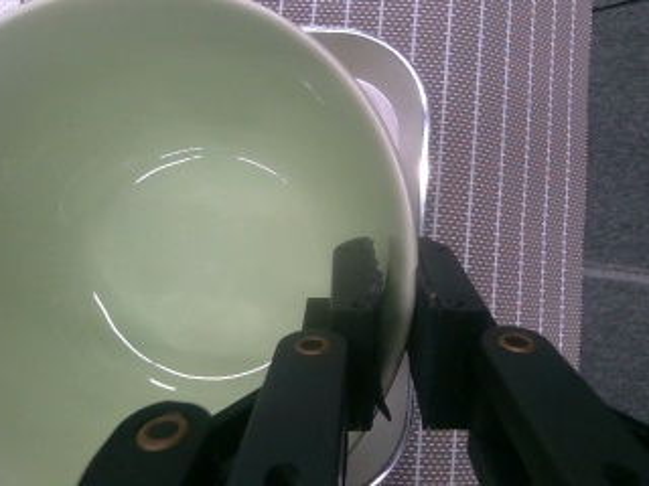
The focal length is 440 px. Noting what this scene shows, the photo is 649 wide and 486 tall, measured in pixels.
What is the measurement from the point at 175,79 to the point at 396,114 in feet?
0.262

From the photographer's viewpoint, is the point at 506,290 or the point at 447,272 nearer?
the point at 447,272

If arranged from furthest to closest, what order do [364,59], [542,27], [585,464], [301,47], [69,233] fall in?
[542,27]
[364,59]
[69,233]
[301,47]
[585,464]

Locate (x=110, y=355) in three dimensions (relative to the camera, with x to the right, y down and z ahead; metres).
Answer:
(-0.064, 0.034, 0.135)

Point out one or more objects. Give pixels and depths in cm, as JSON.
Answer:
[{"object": "bowl", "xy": [151, 233], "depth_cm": 14.1}]

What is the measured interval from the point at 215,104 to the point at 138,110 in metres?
0.020

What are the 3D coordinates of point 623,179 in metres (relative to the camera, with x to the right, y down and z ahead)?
(0.558, -0.119, 0.788)

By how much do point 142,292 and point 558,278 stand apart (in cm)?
15.6

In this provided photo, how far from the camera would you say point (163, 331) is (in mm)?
142

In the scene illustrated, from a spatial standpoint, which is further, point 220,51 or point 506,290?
point 506,290

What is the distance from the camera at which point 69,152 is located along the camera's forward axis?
0.117 metres

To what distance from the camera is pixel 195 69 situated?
9.9cm

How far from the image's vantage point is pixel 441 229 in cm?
15.6

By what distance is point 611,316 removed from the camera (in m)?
0.762

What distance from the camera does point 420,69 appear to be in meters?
0.161

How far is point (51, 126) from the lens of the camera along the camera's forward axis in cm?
10.4

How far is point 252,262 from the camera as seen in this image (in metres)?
0.141

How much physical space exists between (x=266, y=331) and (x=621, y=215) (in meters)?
0.860
